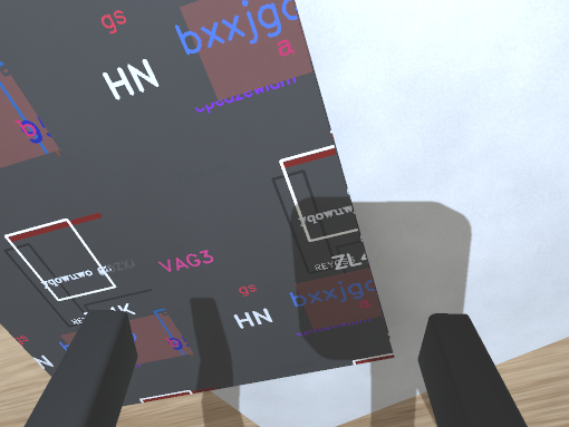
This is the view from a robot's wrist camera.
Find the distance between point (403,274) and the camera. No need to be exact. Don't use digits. twenty centimetres
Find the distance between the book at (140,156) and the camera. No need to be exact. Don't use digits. fifteen centimetres
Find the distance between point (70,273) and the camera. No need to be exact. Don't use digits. eighteen centimetres
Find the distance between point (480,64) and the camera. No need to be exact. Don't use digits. fifteen centimetres
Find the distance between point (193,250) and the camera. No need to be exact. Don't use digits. eighteen centimetres
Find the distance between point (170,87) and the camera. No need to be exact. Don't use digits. fourteen centimetres
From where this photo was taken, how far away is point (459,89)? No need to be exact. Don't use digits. fifteen centimetres
